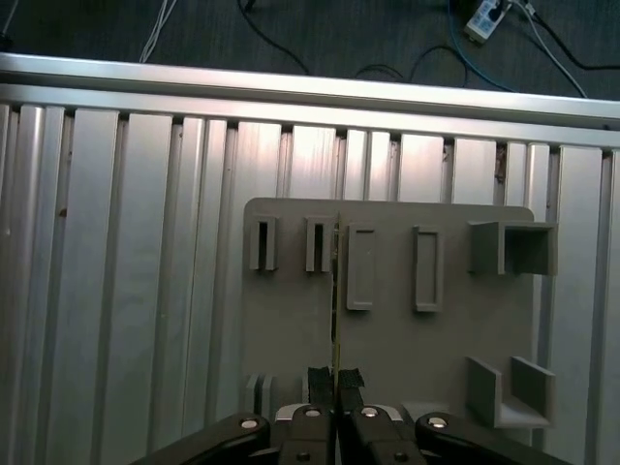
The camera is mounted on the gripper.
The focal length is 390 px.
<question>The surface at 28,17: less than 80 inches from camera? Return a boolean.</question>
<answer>True</answer>
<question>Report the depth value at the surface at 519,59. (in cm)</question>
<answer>113.0 centimetres.</answer>
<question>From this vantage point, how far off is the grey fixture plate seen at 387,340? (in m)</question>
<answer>0.268 metres.</answer>
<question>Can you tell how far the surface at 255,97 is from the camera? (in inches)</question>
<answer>11.3 inches.</answer>
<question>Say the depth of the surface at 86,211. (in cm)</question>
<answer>27.5 centimetres.</answer>
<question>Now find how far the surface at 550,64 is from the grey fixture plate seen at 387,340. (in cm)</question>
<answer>124.2 centimetres.</answer>
